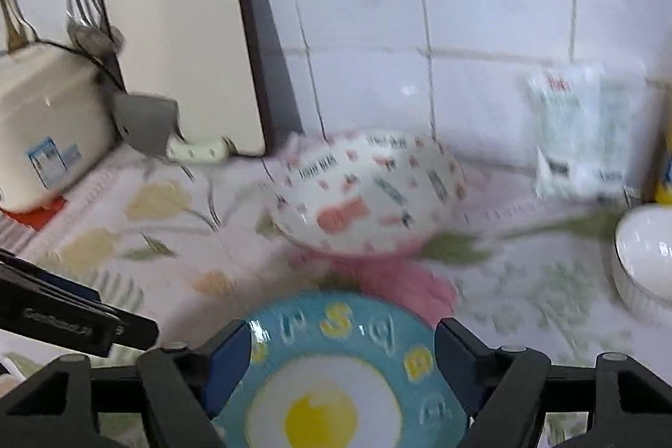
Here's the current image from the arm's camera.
Which object has the smaller footprint in reality, the white packet or the white plate @ x=367, y=194?
Answer: The white packet.
Which way across the photo must the white packet be dragged so that it reaches the white plate @ x=367, y=194? Answer right or left.
Answer: Left.
depth check: moving the teal plate @ x=343, y=378 to the white plate @ x=367, y=194, does it go closer to the camera or farther from it?
Answer: Farther.
Which way does the white packet have to go in the picture to reach the teal plate @ x=343, y=378? Up or down?
Answer: Down.
The teal plate @ x=343, y=378 is where the white packet has to end up. Which way does it move, left or right?
Answer: Left.
Up or down in the image: which way must the white plate @ x=367, y=194 move to reach the teal plate @ x=343, y=378?
Answer: Down.
